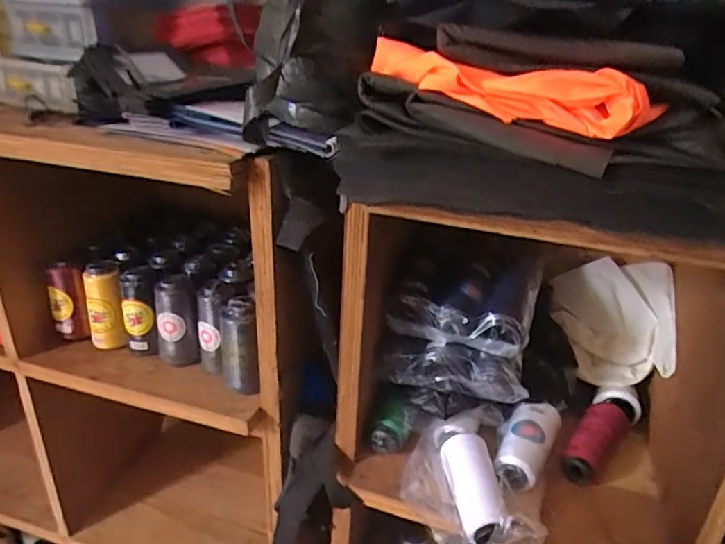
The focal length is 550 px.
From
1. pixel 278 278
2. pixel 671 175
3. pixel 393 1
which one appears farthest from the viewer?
pixel 278 278

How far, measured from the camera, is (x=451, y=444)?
57.8cm

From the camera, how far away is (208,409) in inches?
24.43

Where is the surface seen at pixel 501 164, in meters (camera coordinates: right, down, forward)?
(0.096, -0.074, 0.380)

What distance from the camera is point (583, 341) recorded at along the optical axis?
2.271 feet

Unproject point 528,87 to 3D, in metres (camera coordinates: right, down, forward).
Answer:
(0.111, -0.124, 0.370)

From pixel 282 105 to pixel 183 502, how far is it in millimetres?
676

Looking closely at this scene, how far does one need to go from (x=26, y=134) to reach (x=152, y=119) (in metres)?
0.13

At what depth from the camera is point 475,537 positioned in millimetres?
507

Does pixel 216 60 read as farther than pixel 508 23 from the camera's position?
Yes

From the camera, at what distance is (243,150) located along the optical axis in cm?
48.5

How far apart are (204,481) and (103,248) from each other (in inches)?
17.24

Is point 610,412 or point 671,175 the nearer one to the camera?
point 671,175

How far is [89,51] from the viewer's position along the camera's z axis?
57.4cm

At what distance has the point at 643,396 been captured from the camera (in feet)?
2.21

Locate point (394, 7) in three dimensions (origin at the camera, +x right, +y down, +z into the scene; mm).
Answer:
(25, -211, 440)

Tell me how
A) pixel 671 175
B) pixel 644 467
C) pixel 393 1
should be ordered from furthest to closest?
pixel 644 467
pixel 393 1
pixel 671 175

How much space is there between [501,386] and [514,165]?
0.27 meters

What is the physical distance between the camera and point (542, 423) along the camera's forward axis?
24.15 inches

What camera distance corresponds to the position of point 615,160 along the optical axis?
365 millimetres

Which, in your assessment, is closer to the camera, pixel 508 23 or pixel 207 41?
pixel 508 23

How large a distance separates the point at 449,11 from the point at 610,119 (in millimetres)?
143

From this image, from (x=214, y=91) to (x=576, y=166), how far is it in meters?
0.35
